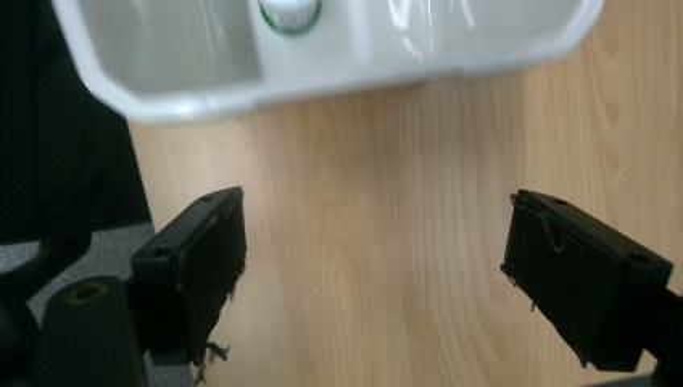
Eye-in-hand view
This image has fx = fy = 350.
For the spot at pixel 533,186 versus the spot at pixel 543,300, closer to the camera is the spot at pixel 543,300.
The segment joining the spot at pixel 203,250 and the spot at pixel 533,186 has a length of 0.265 m.
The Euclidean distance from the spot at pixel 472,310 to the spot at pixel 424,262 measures 0.061 m.
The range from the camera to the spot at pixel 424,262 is 0.271 m.
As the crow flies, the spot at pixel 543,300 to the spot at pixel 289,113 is 0.196 m.
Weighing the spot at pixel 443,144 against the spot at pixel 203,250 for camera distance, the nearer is the spot at pixel 203,250.
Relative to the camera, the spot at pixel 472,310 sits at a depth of 0.284 m.
